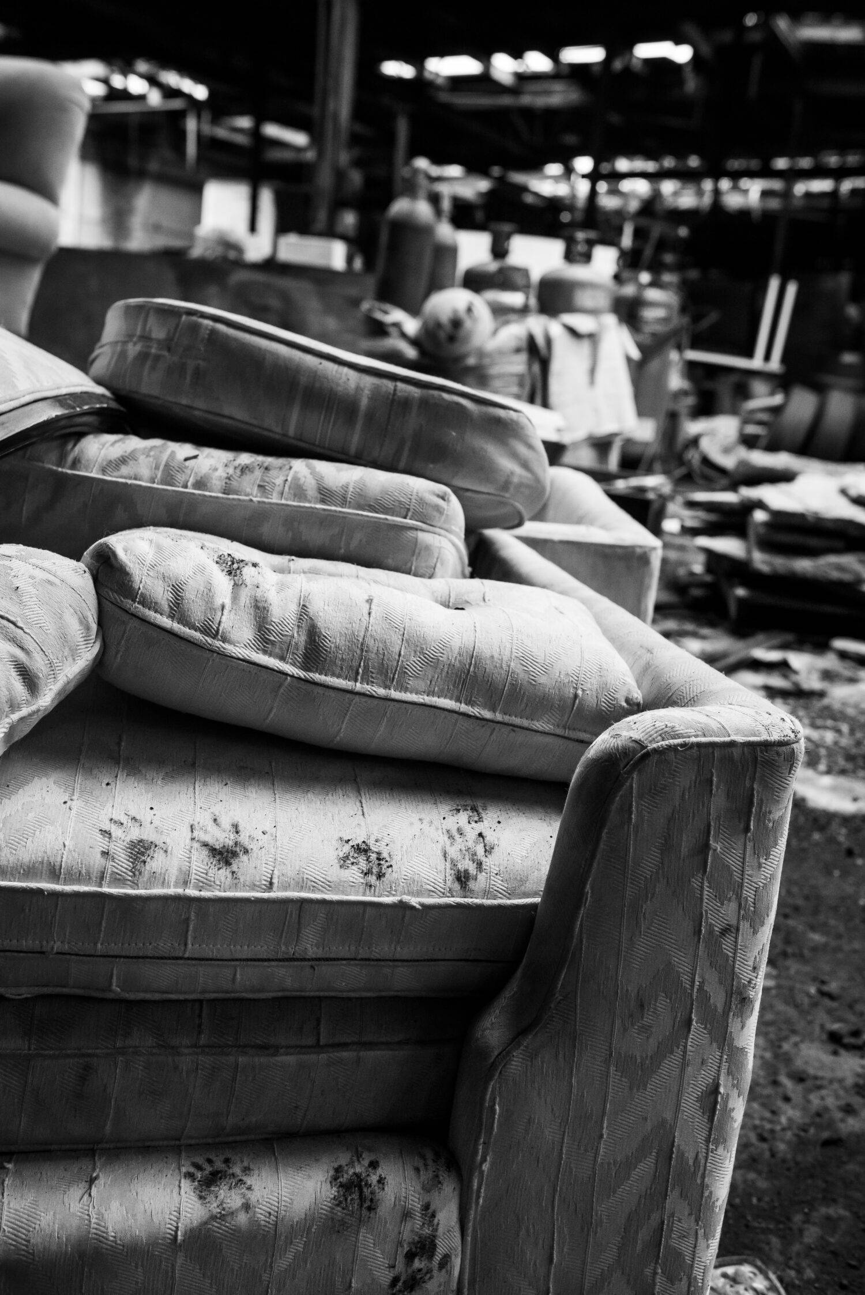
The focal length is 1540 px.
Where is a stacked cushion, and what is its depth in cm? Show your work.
Pixel: (360, 657)
Edge pixels: (100, 606), (636, 707)
Apparent size = sqrt((636 - 100)^2 + (707 - 606)^2) = 545 px
Physical size: about 60.3 cm
Distance from the camera = focal length * physical size / apparent size = 1540 * 60.3 / 545 = 170.4 cm
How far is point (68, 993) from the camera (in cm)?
158.7
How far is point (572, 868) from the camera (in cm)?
160.5
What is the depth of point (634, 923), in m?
1.605
